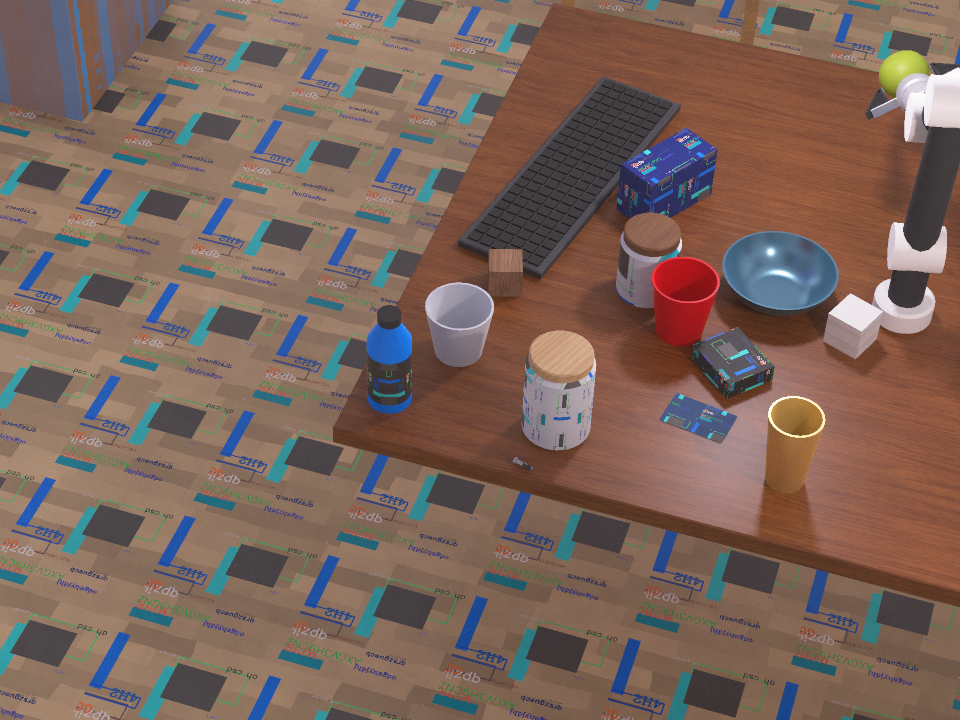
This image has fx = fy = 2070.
### How far into the scene is the block seen at (852, 326), counting from the camera? Round it. Answer in a sentence.
I'd estimate 9 feet.

### Camera-to-jar seen at (558, 390) range? Round it. Answer in a sentence.
The jar seen at (558, 390) sits about 8 feet away.

### Camera distance of the keyboard seen at (570, 175)? Round it. Tell me briefly.
Around 10 feet.

### What's the range from the camera to the cup seen at (683, 299)? Round it. Tell me briefly.
Estimated at 9 feet.

### Which is closer to where the photo was taken from, the spot at pixel (673, 326) or the spot at pixel (317, 314)? Tell me briefly.
Going with the spot at pixel (673, 326).

### Assess if the spot at pixel (663, 121) is at a larger distance from the camera than the spot at pixel (444, 201). Write 1 for yes and 0 for no.
0

### Estimate the camera's range to the spot at pixel (484, 225). Round it. Answer in a sentence.
Its depth is about 9 feet.

### Let me know the depth of the spot at pixel (527, 202). Round it. Tell me briefly.
Approximately 10 feet.

